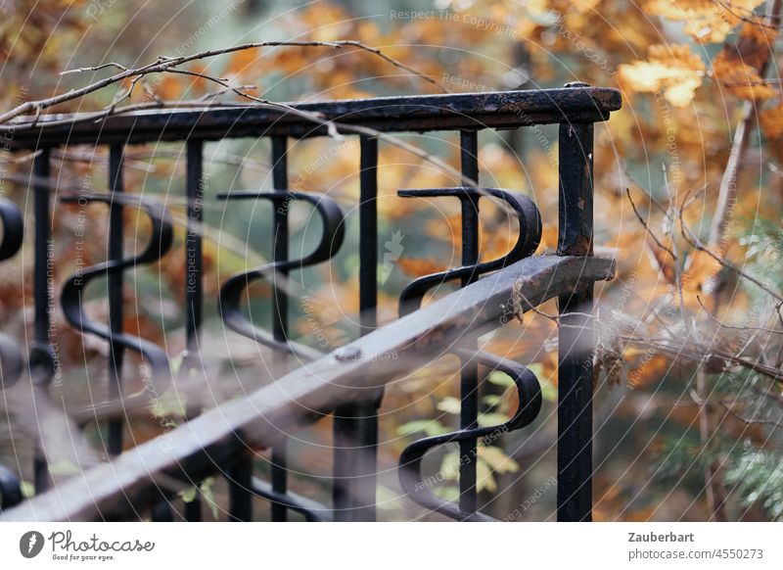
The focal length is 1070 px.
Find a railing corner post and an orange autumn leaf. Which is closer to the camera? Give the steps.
Railing corner post: at (575, 321), depth ≈ 113.0 cm
Orange autumn leaf: at (667, 72), depth ≈ 130.1 cm
Compare the depths: 113.0 < 130.1
Closer: railing corner post
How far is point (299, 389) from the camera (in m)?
1.07
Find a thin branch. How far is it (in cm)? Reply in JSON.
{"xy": [646, 226], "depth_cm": 118.1}
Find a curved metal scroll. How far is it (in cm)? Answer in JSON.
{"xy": [485, 358], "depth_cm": 113.7}
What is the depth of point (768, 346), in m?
1.25
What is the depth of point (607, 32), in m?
1.67
